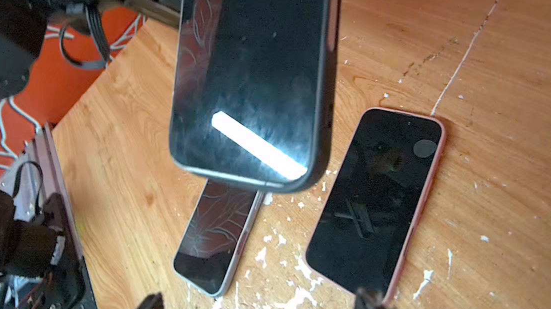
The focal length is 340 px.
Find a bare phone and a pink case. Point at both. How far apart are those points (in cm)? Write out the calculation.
Bare phone: at (381, 186), depth ≈ 27.9 cm
Pink case: at (435, 120), depth ≈ 28.2 cm
Difference across the image ≈ 6.9 cm
Depth difference = 28.2 - 27.9 = 0.3 cm
Distance = √(difference across the image² + depth difference²) = √(6.9² + 0.3²) = 6.9 cm
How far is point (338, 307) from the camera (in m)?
0.264
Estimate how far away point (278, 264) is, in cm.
30.5
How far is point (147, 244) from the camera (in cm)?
39.8
